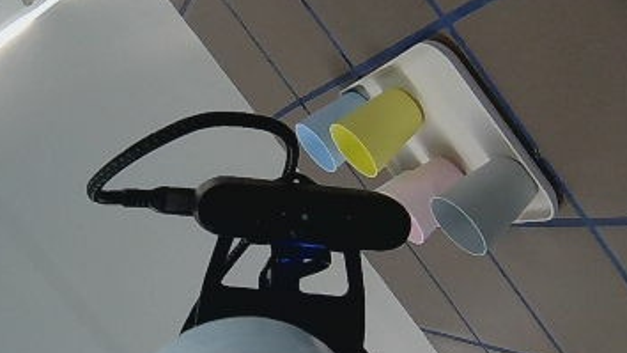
Actual length of the cup located at (491,196), please.
=> 0.10 m
From this photo, how wide is the cup located at (491,196)?
=> 0.06 m
